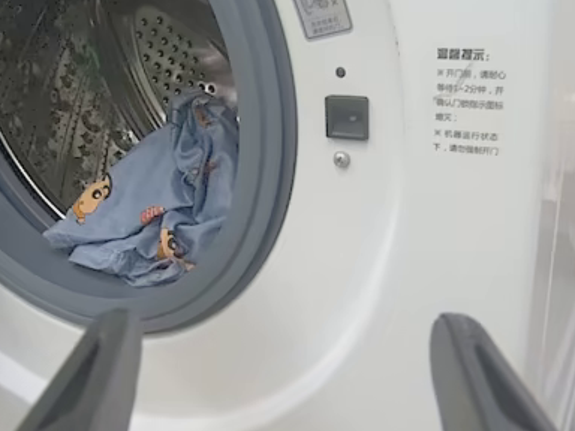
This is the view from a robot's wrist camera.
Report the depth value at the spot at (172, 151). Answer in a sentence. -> The camera is separated from the spot at (172, 151) by 23.0 inches.
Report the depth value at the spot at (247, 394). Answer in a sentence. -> The camera is separated from the spot at (247, 394) by 18.8 inches.
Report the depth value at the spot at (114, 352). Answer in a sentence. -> The camera is separated from the spot at (114, 352) by 3.8 inches.
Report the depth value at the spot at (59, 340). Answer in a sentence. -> The camera is separated from the spot at (59, 340) by 21.6 inches.
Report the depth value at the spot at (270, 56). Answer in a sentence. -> The camera is separated from the spot at (270, 56) by 14.9 inches.
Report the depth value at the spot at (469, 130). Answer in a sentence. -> The camera is separated from the spot at (469, 130) by 13.1 inches.
